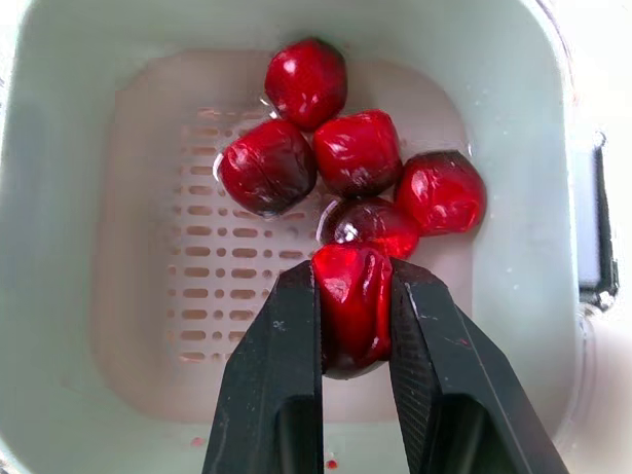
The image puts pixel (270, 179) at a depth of 12.8 cm.
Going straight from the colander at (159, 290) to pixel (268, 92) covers 7.8 cm.
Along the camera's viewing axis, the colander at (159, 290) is 14.0 cm out.
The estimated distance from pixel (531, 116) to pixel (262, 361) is 9.8 cm.
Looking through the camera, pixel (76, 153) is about 11.9 cm away.
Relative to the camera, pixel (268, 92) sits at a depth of 13.7 cm.
